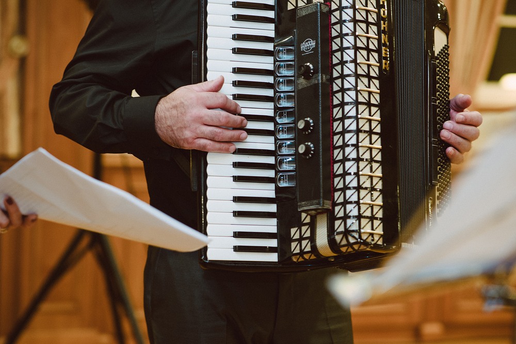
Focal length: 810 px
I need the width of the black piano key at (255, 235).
1.0 cm

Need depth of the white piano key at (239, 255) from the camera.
121.9 cm

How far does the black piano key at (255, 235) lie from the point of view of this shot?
122.6 cm

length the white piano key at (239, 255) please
10.6 cm

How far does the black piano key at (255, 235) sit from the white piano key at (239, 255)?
3.9 cm

